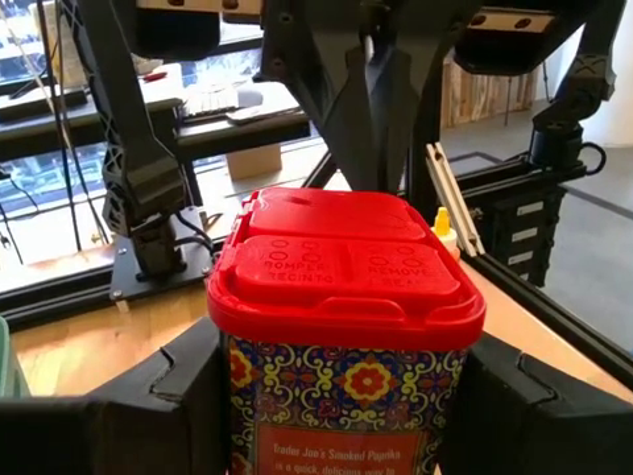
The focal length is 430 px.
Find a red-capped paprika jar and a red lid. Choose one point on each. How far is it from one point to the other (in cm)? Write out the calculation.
Red-capped paprika jar: pixel (347, 304), depth ≈ 6.7 cm
Red lid: pixel (338, 275), depth ≈ 7.1 cm
Gap across the image ≈ 0.4 cm
Depth gap = 7.1 - 6.7 = 0.4 cm
Straight-line distance = √(gap across the image² + depth gap²) = √(0.4² + 0.4²) = 0.6 cm
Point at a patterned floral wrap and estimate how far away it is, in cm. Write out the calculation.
Pixel: (314, 388)
Edges: (231, 405), (443, 417)
Apparent size = √((443 - 231)² + (417 - 405)²) = 212 px
Real size ≈ 3.7 cm
Depth = focal length × real size / apparent size = 430 × 3.7 / 212 = 7.5 cm
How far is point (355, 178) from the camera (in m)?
0.149
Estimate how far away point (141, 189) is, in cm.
45.7
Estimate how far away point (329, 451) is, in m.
0.075
